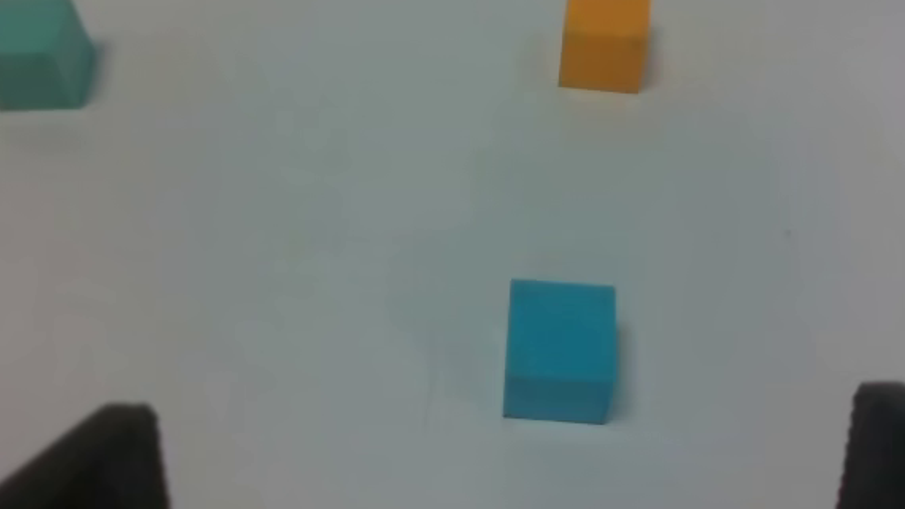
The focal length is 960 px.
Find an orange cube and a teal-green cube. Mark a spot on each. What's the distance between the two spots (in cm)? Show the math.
Orange cube: at (607, 32), depth ≈ 46.1 cm
Teal-green cube: at (30, 51), depth ≈ 45.7 cm
Gap across the image ≈ 27.1 cm
Depth gap = 46.1 − 45.7 = 0.4 cm
Distance = √(gap across the image² + depth gap²) = √(27.1² + 0.4²) = 27.1 cm
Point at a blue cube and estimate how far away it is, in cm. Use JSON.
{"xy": [559, 351], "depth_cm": 36.1}
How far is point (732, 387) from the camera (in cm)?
39.2
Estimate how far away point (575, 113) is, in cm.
48.5
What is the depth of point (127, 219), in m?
0.448
